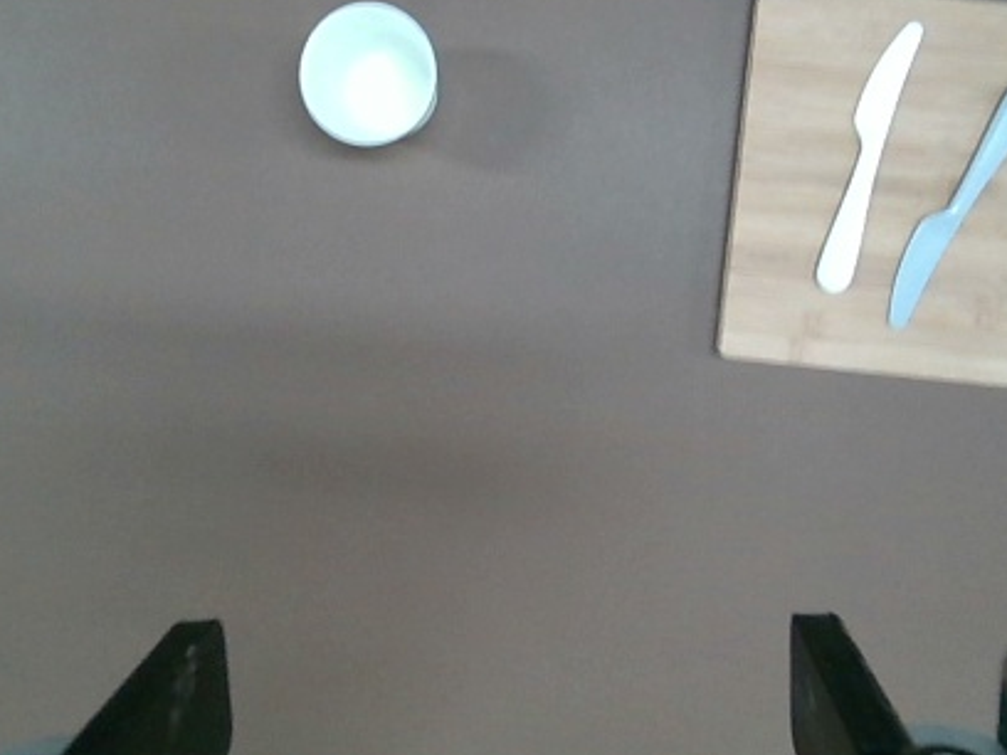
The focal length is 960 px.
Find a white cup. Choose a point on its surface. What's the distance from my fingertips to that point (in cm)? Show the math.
Where the fingertips would meet: at (508, 630), depth ~ 16.4 cm
White cup: at (371, 70), depth ~ 57.4 cm
Ahead = object depth - fingertip depth = 57.4 - 16.4 = 41.0 cm
Right of the fingertips ~ -10.9 cm
Down from the fingertips ~ -18.7 cm
Distance = sqrt(ahead**2 + right**2 + down**2) = sqrt(41.0**2 + (-10.9)**2 + (-18.7)**2) = 46.4 cm
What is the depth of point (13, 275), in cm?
61.7
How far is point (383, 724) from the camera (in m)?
0.63
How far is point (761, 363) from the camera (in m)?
0.62
